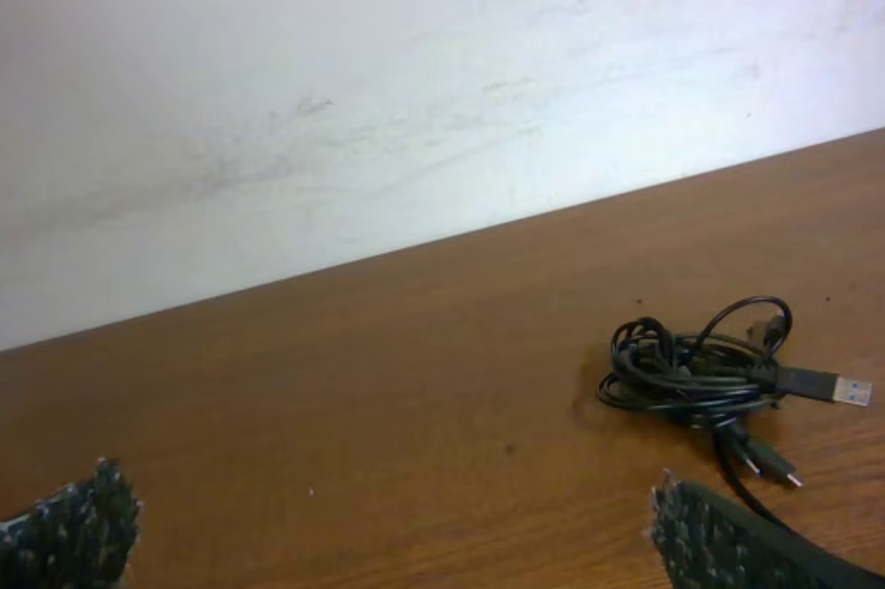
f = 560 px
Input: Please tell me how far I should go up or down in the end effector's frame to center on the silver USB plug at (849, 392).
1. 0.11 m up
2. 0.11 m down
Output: 2.
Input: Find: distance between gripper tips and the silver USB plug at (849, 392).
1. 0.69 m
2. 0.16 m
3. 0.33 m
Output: 3.
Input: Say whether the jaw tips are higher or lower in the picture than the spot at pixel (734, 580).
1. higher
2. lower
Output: 1.
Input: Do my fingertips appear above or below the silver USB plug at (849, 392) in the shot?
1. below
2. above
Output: 1.
